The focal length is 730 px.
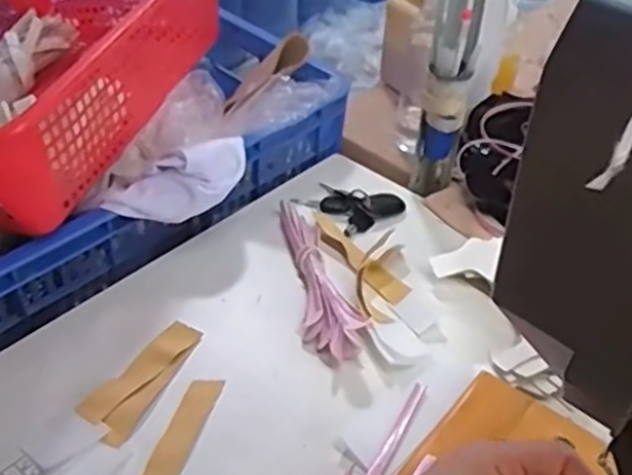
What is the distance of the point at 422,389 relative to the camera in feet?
1.94

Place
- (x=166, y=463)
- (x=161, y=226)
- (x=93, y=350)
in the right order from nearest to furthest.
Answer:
(x=166, y=463), (x=93, y=350), (x=161, y=226)

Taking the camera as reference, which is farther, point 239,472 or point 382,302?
point 382,302

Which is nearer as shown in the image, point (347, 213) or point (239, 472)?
point (239, 472)

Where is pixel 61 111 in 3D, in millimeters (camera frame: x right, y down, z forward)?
(-195, -96, 567)

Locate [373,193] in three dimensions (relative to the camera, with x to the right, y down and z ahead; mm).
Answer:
(62, -47, 786)

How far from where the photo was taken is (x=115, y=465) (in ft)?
1.72

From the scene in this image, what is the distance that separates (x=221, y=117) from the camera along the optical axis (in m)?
0.76

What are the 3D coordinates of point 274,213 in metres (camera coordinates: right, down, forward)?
(-0.043, -0.025, 0.762)

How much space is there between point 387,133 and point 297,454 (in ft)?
1.55

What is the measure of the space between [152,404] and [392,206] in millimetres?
338

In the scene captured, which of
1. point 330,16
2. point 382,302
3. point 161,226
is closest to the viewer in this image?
point 382,302

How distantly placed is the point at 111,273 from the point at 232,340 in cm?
15.8

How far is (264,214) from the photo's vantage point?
764 millimetres

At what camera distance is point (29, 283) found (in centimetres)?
64.4

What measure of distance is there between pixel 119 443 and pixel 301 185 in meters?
0.37

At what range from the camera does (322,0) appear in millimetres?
2707

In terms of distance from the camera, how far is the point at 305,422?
56.9cm

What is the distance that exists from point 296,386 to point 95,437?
0.16 meters

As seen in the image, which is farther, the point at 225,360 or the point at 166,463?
the point at 225,360

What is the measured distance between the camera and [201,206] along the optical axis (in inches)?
26.79

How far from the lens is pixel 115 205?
65.7 cm

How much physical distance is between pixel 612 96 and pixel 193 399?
447 millimetres
